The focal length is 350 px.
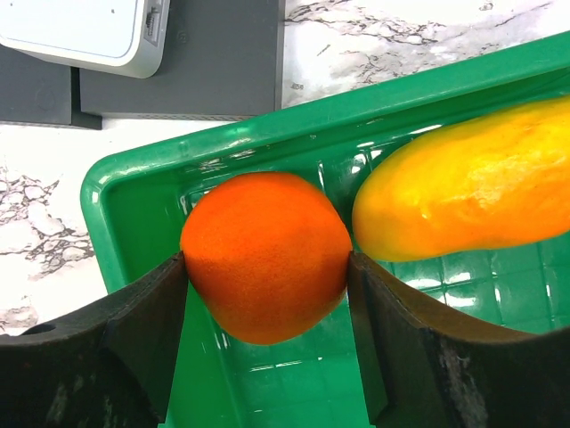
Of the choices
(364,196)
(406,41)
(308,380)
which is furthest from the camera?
(308,380)

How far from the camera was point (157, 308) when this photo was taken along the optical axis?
0.099 m

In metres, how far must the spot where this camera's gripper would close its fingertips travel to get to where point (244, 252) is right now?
0.029

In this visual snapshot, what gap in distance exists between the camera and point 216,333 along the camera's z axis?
20.6cm

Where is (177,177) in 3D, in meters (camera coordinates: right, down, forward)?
(-0.053, -0.019, 0.168)

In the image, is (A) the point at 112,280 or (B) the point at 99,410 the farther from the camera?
(A) the point at 112,280

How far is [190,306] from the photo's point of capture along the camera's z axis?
0.426 feet

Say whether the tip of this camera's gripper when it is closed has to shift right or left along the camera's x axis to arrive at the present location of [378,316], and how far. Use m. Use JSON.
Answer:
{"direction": "right", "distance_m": 0.031}

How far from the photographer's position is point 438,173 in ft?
0.440

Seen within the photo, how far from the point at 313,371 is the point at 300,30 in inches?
7.49

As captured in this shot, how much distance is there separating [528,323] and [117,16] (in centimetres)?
25.1

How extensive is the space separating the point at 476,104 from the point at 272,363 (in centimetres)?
17.2

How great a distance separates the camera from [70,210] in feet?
0.689

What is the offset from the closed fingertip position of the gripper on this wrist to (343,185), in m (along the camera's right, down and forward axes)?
(0.036, -0.036, 0.039)

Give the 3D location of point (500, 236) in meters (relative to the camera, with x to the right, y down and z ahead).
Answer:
(0.086, 0.008, 0.139)

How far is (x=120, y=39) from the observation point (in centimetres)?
14.5

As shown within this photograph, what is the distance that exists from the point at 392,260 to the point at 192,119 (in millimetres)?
127

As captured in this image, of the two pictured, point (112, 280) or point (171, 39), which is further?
point (171, 39)

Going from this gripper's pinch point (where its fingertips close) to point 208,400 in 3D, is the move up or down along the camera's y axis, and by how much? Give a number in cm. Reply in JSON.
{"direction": "down", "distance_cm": 7.8}

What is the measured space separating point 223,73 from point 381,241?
107 millimetres

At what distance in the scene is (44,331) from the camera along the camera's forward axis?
72 millimetres

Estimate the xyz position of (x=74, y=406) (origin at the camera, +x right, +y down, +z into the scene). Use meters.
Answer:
(-0.039, 0.034, 0.063)

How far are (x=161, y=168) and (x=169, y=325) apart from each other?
0.202 feet

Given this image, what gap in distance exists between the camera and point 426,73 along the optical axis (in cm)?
12.3

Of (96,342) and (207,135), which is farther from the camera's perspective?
(207,135)

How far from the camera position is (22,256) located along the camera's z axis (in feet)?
0.715

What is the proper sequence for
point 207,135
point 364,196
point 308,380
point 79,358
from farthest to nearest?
point 308,380
point 364,196
point 207,135
point 79,358
